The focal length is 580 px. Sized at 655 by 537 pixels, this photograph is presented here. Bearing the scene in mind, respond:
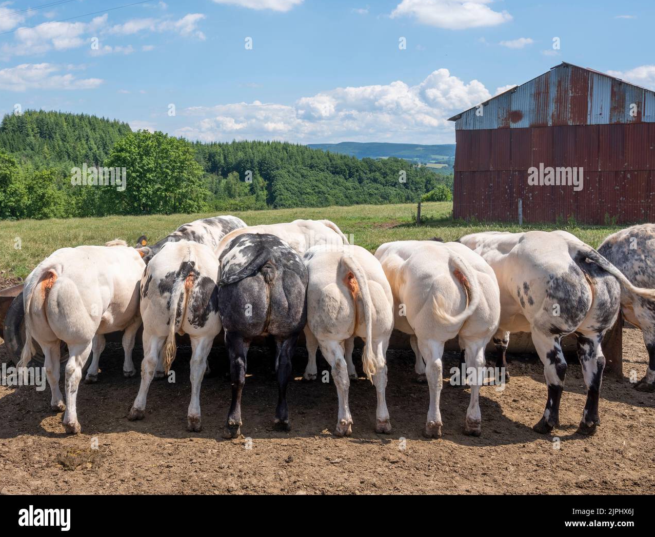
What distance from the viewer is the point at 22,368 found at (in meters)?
6.63

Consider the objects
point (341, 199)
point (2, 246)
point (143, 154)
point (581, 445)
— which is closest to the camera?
point (581, 445)

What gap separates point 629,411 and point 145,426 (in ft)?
17.8

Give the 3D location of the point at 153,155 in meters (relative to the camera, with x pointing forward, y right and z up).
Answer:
(58.61, -17.53, 11.34)

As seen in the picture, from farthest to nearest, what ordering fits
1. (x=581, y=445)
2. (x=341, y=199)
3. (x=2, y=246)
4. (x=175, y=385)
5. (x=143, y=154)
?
(x=341, y=199) → (x=143, y=154) → (x=2, y=246) → (x=175, y=385) → (x=581, y=445)

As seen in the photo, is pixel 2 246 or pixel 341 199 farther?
pixel 341 199

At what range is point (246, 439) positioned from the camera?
19.0 feet

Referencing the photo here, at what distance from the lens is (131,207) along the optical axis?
57639 mm

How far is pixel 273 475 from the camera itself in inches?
199

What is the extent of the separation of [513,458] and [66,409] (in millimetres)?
4458

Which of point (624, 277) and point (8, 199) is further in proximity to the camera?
point (8, 199)

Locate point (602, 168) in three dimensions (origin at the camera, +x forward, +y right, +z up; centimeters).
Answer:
(2490, 1172, 426)

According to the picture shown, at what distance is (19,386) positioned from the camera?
24.1ft

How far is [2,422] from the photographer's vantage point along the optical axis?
632 centimetres

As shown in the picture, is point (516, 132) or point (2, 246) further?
point (516, 132)

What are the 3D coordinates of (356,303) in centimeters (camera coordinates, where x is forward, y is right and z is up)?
(604, 30, -37)

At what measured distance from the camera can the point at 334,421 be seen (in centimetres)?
629

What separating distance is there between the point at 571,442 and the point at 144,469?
413 cm

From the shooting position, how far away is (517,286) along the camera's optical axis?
6.43 metres

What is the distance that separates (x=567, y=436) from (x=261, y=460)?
3.16 m

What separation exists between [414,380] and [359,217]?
27796 millimetres

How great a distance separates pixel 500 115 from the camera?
2600 centimetres

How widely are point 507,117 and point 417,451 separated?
75.8 feet
